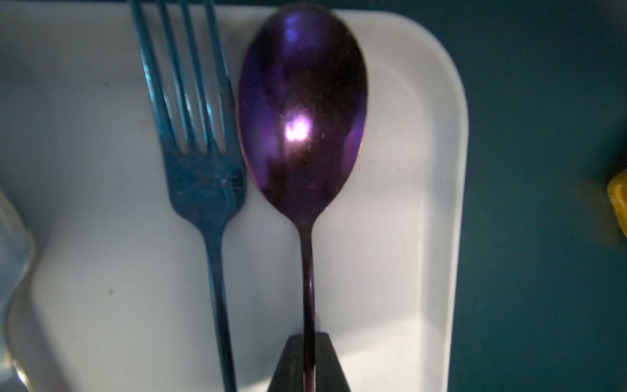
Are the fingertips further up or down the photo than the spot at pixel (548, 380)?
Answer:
The fingertips are further up in the photo.
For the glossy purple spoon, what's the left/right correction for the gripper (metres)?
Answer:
Best guess: 0.002 meters left.
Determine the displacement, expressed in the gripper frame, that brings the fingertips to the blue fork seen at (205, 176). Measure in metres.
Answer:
Move 0.034 meters left, 0.065 meters up and 0.005 meters forward.
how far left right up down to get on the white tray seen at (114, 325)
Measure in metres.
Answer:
Jog 0.070 meters left and 0.019 meters up.
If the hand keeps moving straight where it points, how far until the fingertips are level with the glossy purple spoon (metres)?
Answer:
Roughly 0.014 meters.
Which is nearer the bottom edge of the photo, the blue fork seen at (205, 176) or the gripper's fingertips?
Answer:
The gripper's fingertips are closer to the bottom edge than the blue fork seen at (205, 176).
